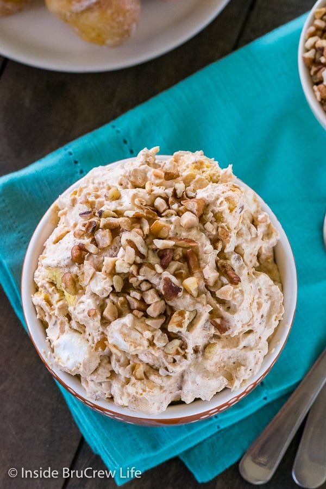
> Straight-line distance, the small white bowl at (171, 410) to the whipped dessert in bowl at (159, 288)?
(A) 7.2 centimetres
(B) 2.9 centimetres
(C) 4.5 centimetres
(A) 7.2 centimetres
> How much is the width of the whipped dessert in bowl at (159, 288)?
(A) 69.7 centimetres
(B) 23.9 centimetres
(C) 40.8 centimetres
(D) 14.0 centimetres
(D) 14.0 centimetres
> Tell me the width of the small white bowl at (171, 410) in the real world.
(A) 32.1 centimetres
(B) 14.9 centimetres
(B) 14.9 centimetres
> How far from the camera would you say the whipped dessert in bowl at (159, 288) is?
(A) 41.5 centimetres
(B) 80.2 centimetres
(A) 41.5 centimetres
